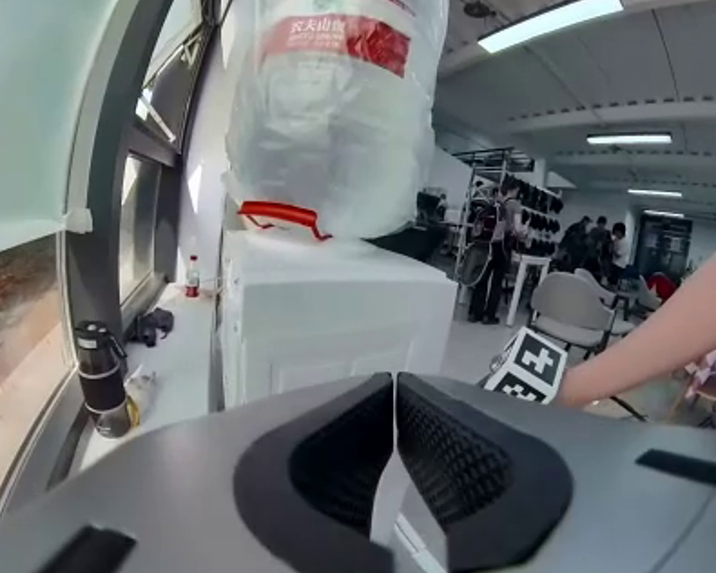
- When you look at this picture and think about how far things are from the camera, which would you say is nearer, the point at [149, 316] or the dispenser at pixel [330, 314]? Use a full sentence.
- The nearer to the camera, of the point at [149, 316] and the dispenser at pixel [330, 314], is the dispenser at pixel [330, 314].
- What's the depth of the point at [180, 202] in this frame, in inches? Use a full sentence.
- The point at [180, 202] has a depth from the camera of 52.2 in.
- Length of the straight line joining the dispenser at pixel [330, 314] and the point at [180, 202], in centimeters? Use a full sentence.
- The dispenser at pixel [330, 314] and the point at [180, 202] are 148.9 cm apart.
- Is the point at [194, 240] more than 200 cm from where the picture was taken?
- Nope.
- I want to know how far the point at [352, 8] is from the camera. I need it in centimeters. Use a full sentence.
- Measured from the camera, the point at [352, 8] is 20.5 cm away.
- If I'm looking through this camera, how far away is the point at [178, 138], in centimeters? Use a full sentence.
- From where the picture was taken, the point at [178, 138] is about 118.0 cm away.
